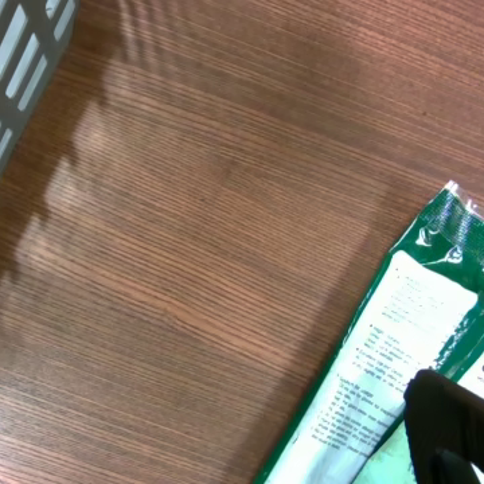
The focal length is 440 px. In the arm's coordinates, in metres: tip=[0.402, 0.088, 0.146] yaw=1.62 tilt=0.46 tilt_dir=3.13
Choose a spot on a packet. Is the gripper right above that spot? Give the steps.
Packet: at (475, 311)
Going straight down, the gripper lands at: (170, 303)
Gap right in the picture ≈ 0.173 m
Gap up in the picture ≈ -0.003 m
Picture right, in the arm's axes = (cos(yaw), sin(yaw)) = (cos(1.62), sin(1.62)) = (-0.049, 0.999)
Picture up, in the arm's axes = (-sin(yaw), cos(yaw)) = (-0.999, -0.049)
Move = gap right × picture right + gap up × picture up = 0.173 × (-0.049, 0.999) + (-0.003) × (-0.999, -0.049) = (-0.005, 0.173) m
Target = tip + move = (0.402, 0.088) + (-0.005, 0.173) = (0.397, 0.261) m
Distance to move = √((-0.005)² + 0.173²) = 0.173 m
Lined up (within 0.02 m)? 0.173 ≥ 0.02, so no
